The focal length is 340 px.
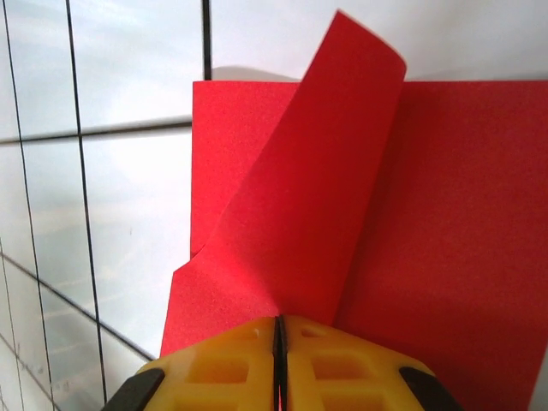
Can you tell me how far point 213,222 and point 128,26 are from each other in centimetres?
8.5

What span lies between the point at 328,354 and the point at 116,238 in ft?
0.399

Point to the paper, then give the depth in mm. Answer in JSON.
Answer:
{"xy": [326, 198], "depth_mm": 74}

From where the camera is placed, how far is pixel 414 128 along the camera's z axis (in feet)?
0.210

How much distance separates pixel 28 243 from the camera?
249mm

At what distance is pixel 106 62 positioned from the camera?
0.461ft

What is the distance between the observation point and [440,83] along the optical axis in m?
0.062

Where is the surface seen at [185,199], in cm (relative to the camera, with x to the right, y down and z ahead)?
(-3.1, -0.3, 11.8)

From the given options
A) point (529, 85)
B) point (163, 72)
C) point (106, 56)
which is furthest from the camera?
point (106, 56)

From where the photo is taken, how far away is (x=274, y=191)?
0.264ft

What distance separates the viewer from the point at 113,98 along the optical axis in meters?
0.141

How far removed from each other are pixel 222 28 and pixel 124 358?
0.157 m

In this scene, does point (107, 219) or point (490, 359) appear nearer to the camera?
point (490, 359)

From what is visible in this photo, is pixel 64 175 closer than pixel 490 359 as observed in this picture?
No

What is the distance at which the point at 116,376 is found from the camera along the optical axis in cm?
17.7

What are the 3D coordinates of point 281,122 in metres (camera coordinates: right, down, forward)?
(0.002, -0.020, 0.076)

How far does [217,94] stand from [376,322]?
7.2 centimetres

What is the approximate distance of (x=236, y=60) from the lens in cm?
9.4
